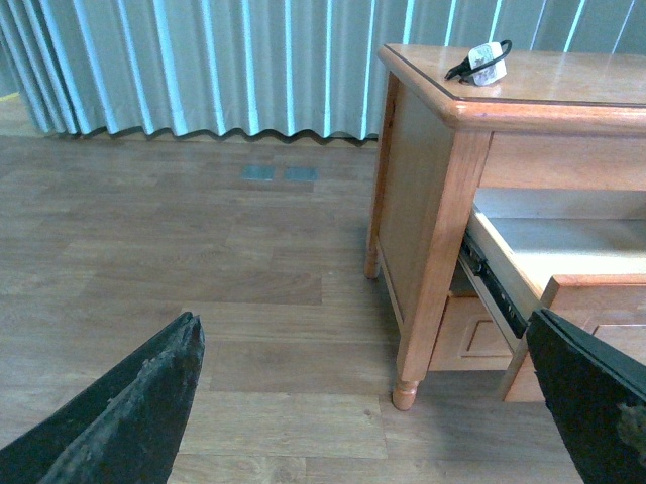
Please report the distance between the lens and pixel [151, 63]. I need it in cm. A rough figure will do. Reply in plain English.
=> From where the picture was taken, pixel [151, 63] is about 165cm away.
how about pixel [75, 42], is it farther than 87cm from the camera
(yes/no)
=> yes
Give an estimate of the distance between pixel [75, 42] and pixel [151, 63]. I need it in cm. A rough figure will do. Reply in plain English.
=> In the real scene, pixel [75, 42] and pixel [151, 63] are separated by 29cm, point to point.
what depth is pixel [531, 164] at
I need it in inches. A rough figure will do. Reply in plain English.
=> From the lens, pixel [531, 164] is about 17in away.
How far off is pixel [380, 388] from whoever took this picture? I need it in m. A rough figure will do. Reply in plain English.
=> From the lens, pixel [380, 388] is about 0.72m away.
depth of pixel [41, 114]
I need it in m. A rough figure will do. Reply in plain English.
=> Measured from the camera, pixel [41, 114] is 1.76m away.
